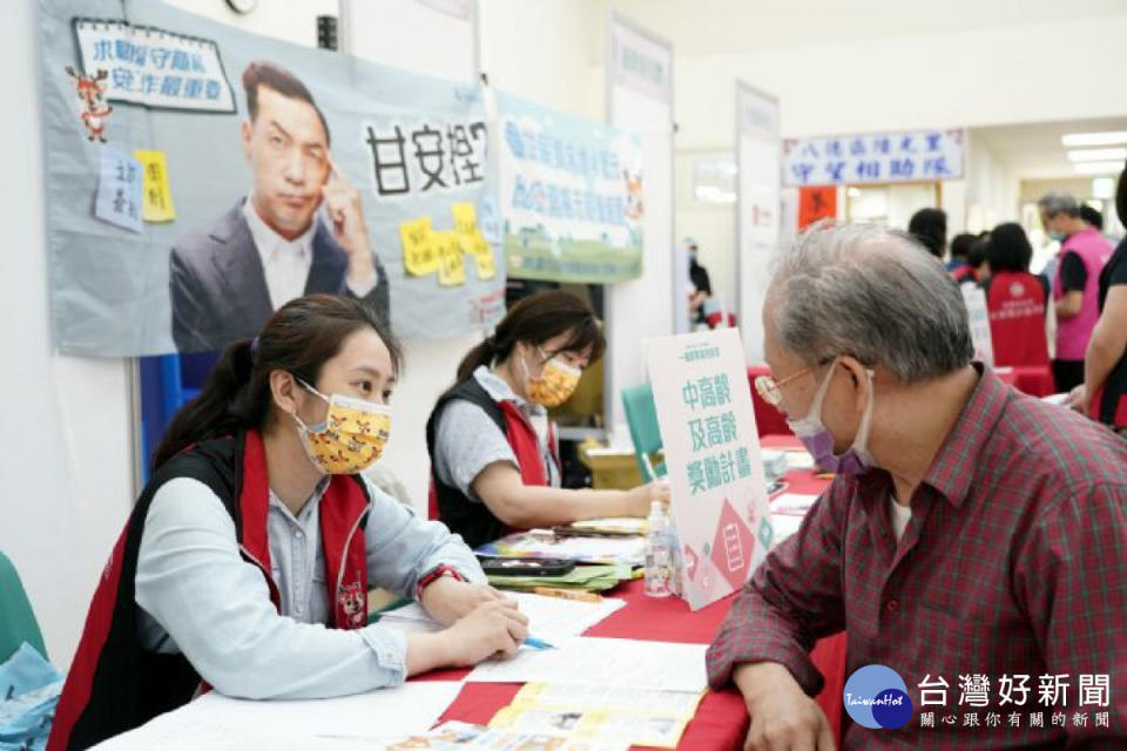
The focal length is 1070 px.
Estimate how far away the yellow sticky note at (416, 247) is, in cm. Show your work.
Opposite edges: (413, 219), (422, 277)
Real span ≈ 23.2 cm
Span in the image = √((422 − 413)² + (277 − 219)²) = 59 px
Depth = focal length × real span / span in the image = 1070 × 23.2 / 59 = 420.7 cm
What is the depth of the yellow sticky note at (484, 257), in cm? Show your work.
Opposite edges: (479, 234), (487, 279)
Real span ≈ 19.9 cm
Span in the image = √((487 − 479)² + (279 − 234)²) = 46 px
Depth = focal length × real span / span in the image = 1070 × 19.9 / 46 = 462.9 cm
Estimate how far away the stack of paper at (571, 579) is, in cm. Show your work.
Opposite edges: (489, 578), (636, 578)
Real span ≈ 27.9 cm
Span in the image = 636 − 489 = 147 px
Depth = focal length × real span / span in the image = 1070 × 27.9 / 147 = 203.1 cm
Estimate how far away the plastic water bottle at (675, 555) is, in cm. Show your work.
Opposite edges: (673, 517), (676, 596)
Real span ≈ 14.7 cm
Span in the image = √((676 − 673)² + (596 − 517)²) = 79 px
Depth = focal length × real span / span in the image = 1070 × 14.7 / 79 = 199.1 cm
